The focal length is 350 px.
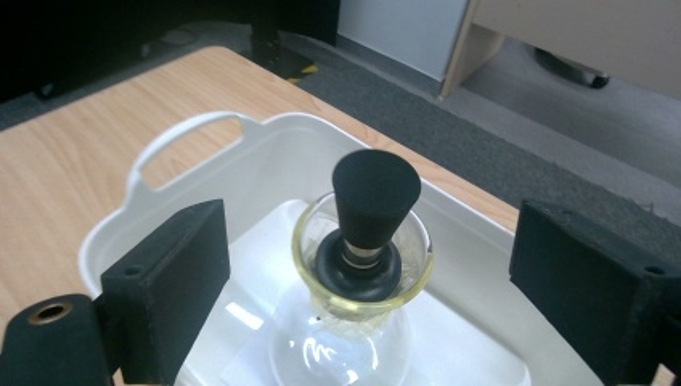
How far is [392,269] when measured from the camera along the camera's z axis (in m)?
0.14

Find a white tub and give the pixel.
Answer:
(183,137)

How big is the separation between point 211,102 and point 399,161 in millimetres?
365

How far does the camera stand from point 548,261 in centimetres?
8.4

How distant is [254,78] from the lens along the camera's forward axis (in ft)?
1.49

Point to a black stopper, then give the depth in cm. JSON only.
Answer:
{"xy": [370, 200], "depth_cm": 10.1}

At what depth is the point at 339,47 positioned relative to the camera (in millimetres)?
1722

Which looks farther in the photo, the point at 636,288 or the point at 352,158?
the point at 352,158

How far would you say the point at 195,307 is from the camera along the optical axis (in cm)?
7.8

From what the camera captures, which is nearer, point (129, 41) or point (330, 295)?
point (330, 295)

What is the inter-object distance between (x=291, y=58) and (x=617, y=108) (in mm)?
1486

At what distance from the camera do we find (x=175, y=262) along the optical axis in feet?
0.23

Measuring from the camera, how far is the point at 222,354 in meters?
0.24

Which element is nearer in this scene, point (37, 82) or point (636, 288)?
point (636, 288)

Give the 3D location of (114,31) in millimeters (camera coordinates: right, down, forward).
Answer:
(-930, -666, 1432)

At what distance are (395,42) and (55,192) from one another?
144.0 cm

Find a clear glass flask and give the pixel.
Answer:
(354,320)

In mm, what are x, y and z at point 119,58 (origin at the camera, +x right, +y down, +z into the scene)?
(-955, -580, 1502)

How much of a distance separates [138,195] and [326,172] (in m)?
0.14

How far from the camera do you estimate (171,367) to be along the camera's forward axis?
0.07m
